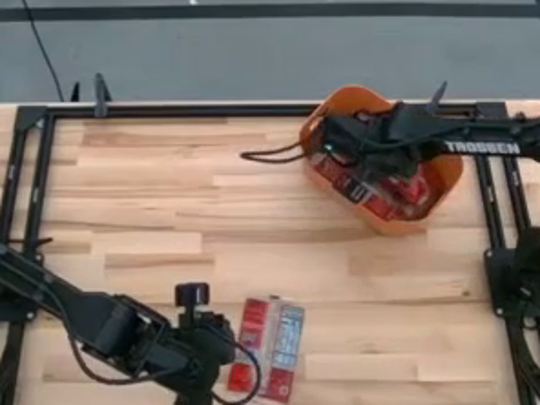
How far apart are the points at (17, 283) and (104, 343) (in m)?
0.12
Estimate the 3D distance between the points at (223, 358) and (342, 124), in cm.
36.6
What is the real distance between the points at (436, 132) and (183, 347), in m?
0.42
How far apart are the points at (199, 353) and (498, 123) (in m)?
0.46
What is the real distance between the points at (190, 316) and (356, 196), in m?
0.34
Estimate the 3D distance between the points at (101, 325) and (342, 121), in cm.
43.4
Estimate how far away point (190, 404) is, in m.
0.79
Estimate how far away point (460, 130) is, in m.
0.75
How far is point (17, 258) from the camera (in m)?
0.65
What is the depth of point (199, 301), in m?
0.82
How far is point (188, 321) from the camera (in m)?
0.83
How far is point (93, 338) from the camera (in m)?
0.67
